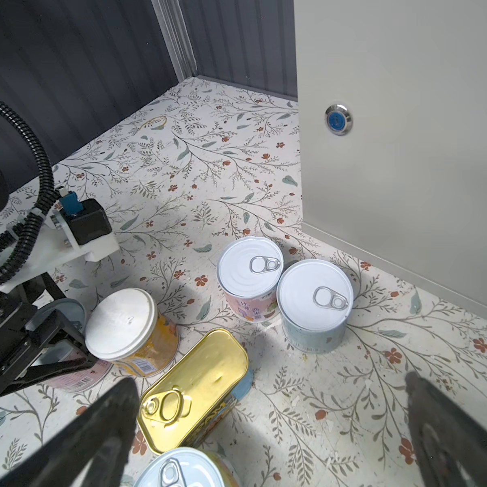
What forward distance along the tool axis separates the fingertips from the placed tin @ (x=314, y=286)?
6.4 inches along the approach axis.
Looking at this frame, should the TCP go left to align with the placed tin @ (x=314, y=286)?
No.
